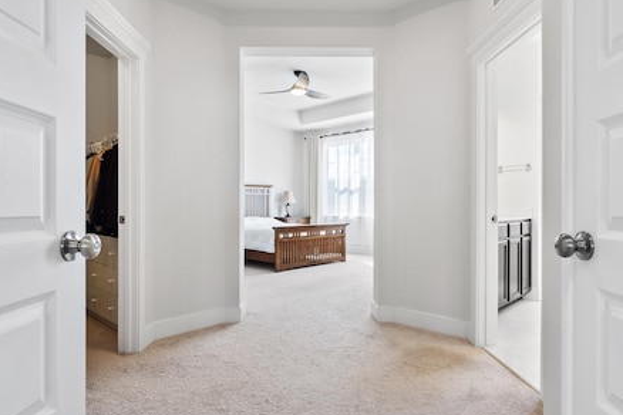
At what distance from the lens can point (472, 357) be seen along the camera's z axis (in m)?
2.34

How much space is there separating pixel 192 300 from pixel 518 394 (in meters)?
2.21

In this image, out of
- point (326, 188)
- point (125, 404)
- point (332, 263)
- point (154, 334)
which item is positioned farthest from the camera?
point (326, 188)

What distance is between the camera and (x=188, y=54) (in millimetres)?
2804

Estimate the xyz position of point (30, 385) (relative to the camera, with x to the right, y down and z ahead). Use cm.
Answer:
(-51, 33, 68)

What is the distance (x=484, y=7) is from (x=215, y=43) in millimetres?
1944

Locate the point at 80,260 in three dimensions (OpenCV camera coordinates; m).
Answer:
(-0.51, 0.12, 0.82)

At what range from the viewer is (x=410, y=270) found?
294cm

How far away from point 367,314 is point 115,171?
2367 mm

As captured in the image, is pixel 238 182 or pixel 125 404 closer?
pixel 125 404

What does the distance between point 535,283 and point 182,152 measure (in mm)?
3773

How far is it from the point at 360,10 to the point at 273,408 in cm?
289

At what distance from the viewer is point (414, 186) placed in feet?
9.55

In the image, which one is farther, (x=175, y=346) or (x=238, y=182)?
(x=238, y=182)

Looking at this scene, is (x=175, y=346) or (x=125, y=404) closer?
(x=125, y=404)

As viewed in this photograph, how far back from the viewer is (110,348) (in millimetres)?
2517

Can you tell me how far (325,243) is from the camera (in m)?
6.17

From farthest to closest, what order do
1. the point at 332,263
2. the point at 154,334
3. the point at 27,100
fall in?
the point at 332,263
the point at 154,334
the point at 27,100

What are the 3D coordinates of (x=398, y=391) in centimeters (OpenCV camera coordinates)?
(46, 97, 192)

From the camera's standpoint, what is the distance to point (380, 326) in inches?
116

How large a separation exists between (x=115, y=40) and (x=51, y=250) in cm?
190

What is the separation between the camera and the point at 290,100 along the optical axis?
6.81 metres

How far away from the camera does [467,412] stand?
172cm
